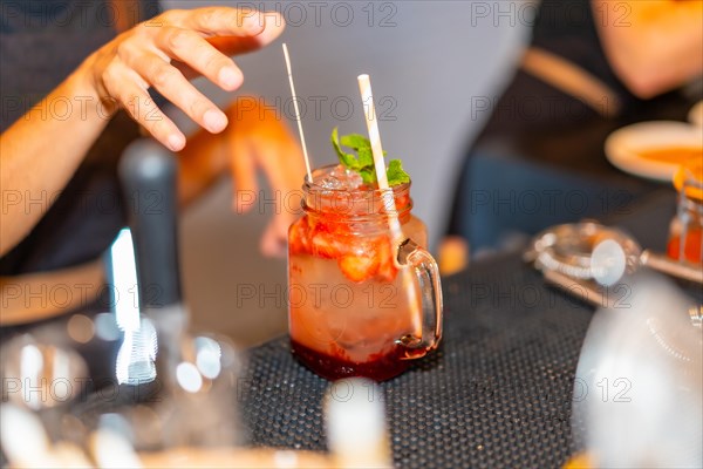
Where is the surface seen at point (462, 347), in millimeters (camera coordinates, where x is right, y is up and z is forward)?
(110, -112, 793)

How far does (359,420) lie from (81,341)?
60cm

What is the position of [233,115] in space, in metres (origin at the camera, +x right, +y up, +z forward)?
(-0.18, 0.18, 1.19)

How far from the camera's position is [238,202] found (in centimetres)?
108

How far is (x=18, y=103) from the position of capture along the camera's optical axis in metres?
1.08

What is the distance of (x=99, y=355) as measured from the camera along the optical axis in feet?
3.42

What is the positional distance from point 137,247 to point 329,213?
2.77ft

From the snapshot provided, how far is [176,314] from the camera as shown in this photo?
4.53ft

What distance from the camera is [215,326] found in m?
2.36

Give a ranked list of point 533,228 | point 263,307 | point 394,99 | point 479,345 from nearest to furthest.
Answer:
point 479,345 → point 533,228 → point 263,307 → point 394,99

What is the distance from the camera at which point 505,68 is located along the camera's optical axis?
3150mm

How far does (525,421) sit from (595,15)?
47.2 inches

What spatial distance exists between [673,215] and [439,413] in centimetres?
57

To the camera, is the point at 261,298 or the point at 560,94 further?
the point at 261,298

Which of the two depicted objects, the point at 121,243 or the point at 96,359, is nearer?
the point at 96,359

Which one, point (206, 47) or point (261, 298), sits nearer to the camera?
point (206, 47)

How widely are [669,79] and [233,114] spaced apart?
0.93 m

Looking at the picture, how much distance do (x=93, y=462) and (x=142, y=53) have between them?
0.37 metres

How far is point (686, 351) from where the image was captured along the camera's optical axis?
0.75 m

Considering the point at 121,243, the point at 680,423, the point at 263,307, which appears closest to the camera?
the point at 680,423

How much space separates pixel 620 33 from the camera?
1.56m

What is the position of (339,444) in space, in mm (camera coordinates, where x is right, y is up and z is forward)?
(-10, -166, 629)

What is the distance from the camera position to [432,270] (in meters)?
0.67
